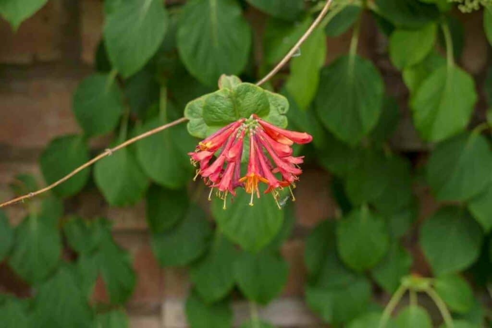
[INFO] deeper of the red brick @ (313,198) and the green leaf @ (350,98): The red brick
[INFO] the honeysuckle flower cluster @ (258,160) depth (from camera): 28.3 in
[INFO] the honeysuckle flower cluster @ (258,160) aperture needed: 3.0 in
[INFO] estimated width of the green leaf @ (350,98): 2.5 in
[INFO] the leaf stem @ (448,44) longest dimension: 1.7 in
